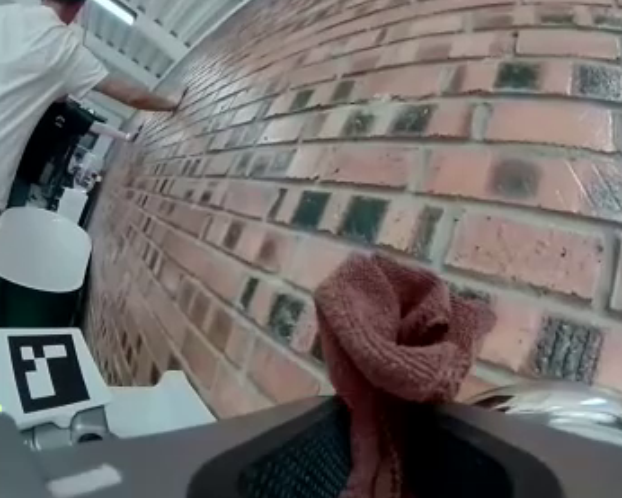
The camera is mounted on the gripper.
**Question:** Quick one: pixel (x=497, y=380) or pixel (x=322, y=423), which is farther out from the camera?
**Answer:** pixel (x=497, y=380)

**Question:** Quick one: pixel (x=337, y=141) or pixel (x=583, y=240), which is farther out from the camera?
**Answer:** pixel (x=337, y=141)

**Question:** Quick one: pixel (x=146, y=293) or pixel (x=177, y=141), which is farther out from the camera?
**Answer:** pixel (x=177, y=141)

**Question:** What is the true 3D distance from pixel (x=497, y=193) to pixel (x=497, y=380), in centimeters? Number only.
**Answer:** 14.5

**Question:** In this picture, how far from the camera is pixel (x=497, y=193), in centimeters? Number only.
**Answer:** 18.0

